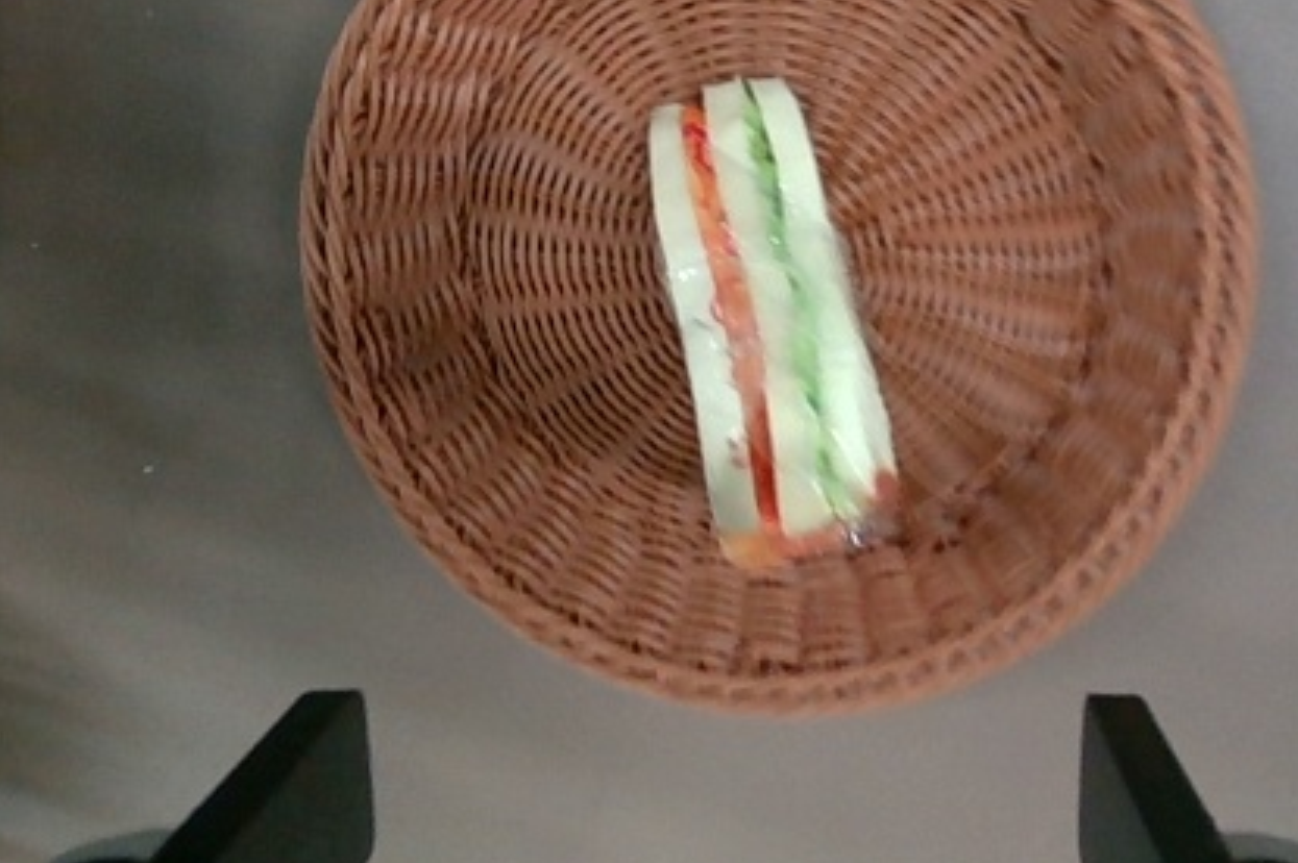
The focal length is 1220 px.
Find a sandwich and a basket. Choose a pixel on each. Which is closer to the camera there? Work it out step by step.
Sandwich: at (770, 323), depth: about 33.5 cm
Basket: at (1068, 26), depth: about 37.0 cm
Comparison: 33.5 < 37.0
Closer: sandwich
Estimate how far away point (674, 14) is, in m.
0.393
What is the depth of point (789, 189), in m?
0.360
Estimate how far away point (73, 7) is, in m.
0.425
